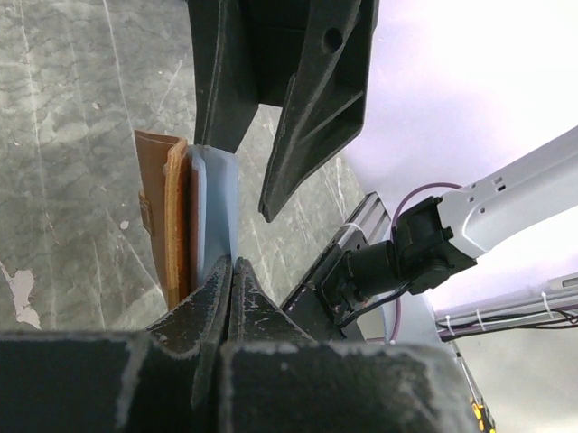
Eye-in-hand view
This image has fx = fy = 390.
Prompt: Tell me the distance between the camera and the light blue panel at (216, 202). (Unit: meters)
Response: 0.131 meters.

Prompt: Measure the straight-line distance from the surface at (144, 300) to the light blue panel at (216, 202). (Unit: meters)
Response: 0.156 meters.

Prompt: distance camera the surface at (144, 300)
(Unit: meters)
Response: 0.254 meters.

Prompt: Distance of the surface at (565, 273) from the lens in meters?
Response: 0.714 meters.

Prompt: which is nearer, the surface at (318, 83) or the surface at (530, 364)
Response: The surface at (318, 83).

